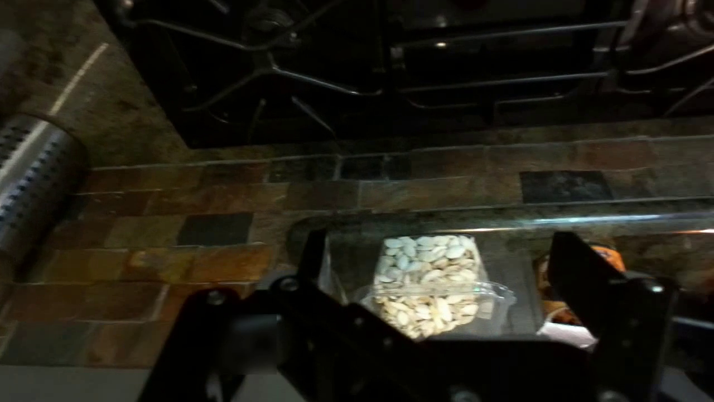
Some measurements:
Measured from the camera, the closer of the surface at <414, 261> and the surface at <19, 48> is the surface at <414, 261>.
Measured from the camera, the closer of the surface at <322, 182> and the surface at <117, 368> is the surface at <117, 368>.
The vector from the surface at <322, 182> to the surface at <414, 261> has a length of 8 inches.
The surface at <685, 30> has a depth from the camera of 15 inches.
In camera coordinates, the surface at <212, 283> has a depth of 19 inches.
